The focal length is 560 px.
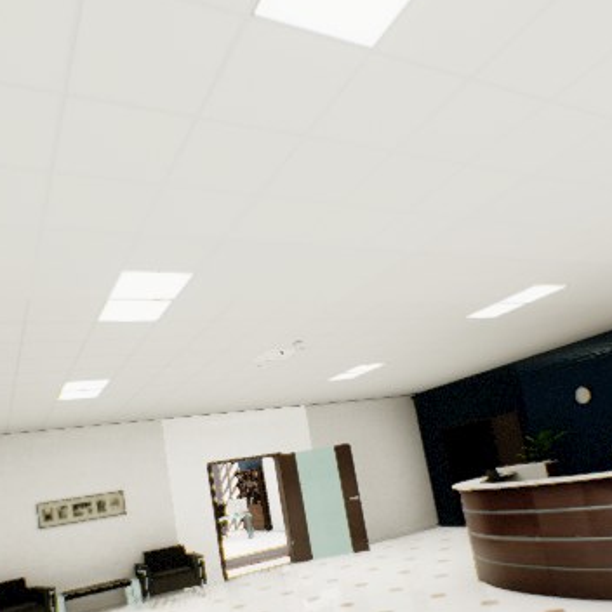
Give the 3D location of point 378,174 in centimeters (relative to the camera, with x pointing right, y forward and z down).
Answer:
(37, 306, -65)

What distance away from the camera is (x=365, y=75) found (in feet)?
7.67

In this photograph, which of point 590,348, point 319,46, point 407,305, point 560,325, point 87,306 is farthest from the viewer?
point 590,348

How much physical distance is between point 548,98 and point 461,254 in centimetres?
180

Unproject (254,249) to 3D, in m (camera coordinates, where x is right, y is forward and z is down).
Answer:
(-0.34, 3.64, -0.33)

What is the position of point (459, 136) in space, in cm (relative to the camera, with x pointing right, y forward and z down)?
(73, 287, -78)

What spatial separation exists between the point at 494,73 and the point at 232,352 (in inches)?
162

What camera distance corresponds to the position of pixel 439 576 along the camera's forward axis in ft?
22.4

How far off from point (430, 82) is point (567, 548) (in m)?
4.56

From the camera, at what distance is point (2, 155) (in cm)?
234

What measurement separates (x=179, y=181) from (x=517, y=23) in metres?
1.52

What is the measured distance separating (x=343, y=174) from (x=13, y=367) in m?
3.83

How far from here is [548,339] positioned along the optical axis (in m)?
8.81

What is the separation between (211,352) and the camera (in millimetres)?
5860

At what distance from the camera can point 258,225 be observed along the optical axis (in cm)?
334

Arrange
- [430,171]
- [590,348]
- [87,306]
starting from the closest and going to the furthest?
1. [430,171]
2. [87,306]
3. [590,348]

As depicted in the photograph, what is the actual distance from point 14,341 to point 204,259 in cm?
197

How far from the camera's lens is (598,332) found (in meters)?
9.01

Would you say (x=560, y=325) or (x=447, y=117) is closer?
(x=447, y=117)

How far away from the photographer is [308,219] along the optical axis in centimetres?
340

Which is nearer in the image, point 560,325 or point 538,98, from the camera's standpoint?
point 538,98

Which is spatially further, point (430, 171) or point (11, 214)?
point (430, 171)

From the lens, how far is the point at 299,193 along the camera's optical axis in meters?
3.09
